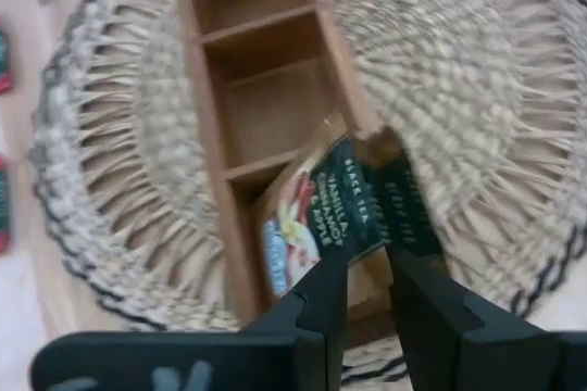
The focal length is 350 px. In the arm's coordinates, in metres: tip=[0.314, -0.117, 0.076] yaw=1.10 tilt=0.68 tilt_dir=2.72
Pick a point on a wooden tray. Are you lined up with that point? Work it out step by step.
Wooden tray: at (269, 55)
Going straight down, the gripper lands at: (366, 258)
Offset right in the picture: about -0.049 m
Offset up in the picture: about 0.124 m
Picture right, in the arm's axes = (cos(yaw), sin(yaw)) = (cos(1.10), sin(1.10)) = (0.454, 0.891)
Picture up, in the arm's axes = (-sin(yaw), cos(yaw)) = (-0.891, 0.454)
Move = offset right * picture right + offset up * picture up = -0.049 * (0.454, 0.891) + 0.124 * (-0.891, 0.454) = (-0.133, 0.013) m
Goal = tip + move = (0.314, -0.117) + (-0.133, 0.013) = (0.181, -0.104) m
Distance to move = sqrt((-0.133)^2 + 0.013^2) = 0.134 m
Lined up (within 0.02 m)? 0.134 >= 0.02, so no
